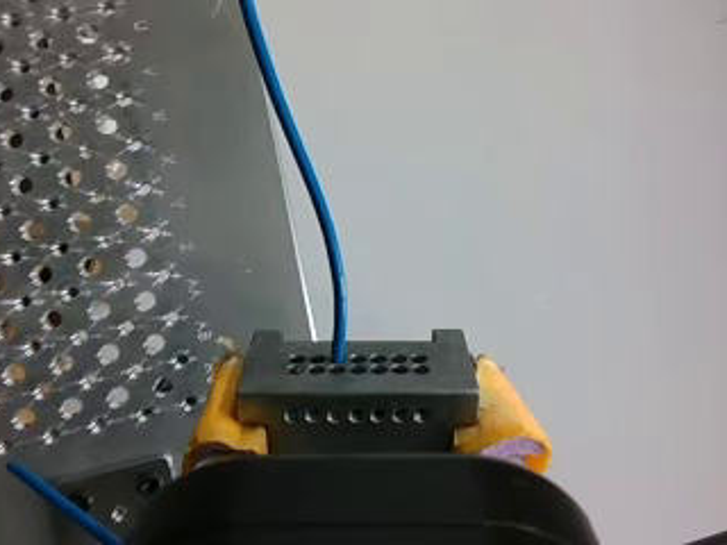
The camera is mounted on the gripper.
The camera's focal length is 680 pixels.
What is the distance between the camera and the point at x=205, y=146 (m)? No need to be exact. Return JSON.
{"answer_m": 0.32}
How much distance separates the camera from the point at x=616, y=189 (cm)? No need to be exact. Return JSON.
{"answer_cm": 38}
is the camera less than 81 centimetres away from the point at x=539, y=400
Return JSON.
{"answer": true}
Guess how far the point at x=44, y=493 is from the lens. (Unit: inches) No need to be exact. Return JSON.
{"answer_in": 12}
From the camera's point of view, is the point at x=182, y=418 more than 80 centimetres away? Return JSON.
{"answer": false}
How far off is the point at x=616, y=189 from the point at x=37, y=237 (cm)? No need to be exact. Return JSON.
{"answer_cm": 30}
